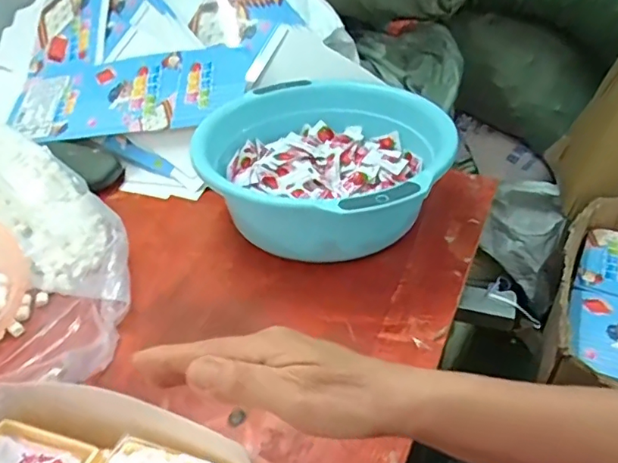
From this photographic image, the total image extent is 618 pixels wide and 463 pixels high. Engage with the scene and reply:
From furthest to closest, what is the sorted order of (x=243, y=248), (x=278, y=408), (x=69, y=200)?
1. (x=69, y=200)
2. (x=243, y=248)
3. (x=278, y=408)

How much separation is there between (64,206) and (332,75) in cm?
44.2

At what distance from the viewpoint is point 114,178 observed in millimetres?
739

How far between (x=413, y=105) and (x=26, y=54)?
0.64 m

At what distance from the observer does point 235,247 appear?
624mm

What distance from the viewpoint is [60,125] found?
0.78 metres

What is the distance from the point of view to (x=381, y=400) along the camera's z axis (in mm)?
269

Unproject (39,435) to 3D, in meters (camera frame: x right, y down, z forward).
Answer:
(-0.158, 0.120, 0.310)

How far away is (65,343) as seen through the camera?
52.2cm

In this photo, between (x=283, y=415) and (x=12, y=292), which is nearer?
(x=283, y=415)

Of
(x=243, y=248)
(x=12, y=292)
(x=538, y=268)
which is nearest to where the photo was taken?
(x=12, y=292)

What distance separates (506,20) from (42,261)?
108.4 cm

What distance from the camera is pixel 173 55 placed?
0.77m

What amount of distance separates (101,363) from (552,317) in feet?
1.78

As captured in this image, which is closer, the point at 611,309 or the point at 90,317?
the point at 90,317

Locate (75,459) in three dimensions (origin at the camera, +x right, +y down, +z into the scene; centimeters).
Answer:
(-13.0, 12.7, 29.3)

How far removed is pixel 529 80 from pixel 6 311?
108.6 cm

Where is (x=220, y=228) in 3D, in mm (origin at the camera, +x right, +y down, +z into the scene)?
(-107, -4, 644)

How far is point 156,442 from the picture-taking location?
305mm

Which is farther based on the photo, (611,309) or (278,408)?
(611,309)

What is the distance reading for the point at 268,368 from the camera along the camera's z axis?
10.45 inches

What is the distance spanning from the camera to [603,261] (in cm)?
78.7

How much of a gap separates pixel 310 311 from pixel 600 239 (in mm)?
537
